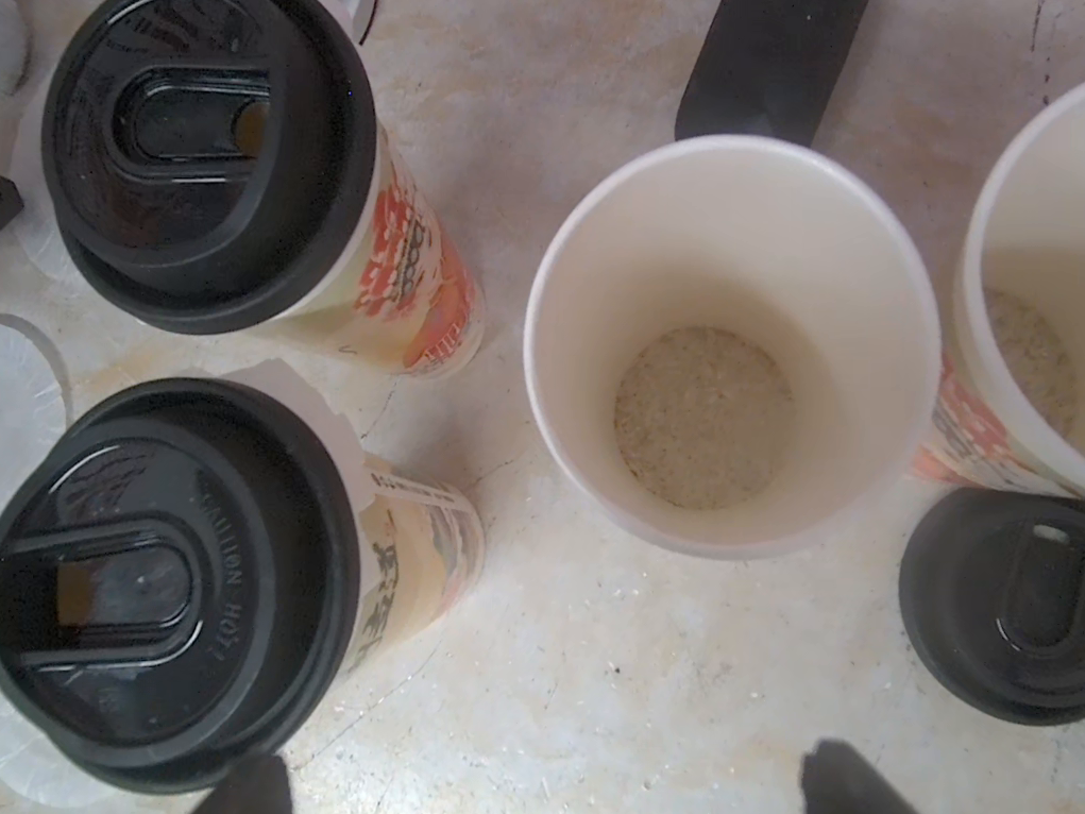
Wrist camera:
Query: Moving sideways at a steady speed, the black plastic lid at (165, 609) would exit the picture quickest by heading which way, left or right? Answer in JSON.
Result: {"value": "left"}
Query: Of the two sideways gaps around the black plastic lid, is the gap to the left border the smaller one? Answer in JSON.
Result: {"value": "yes"}
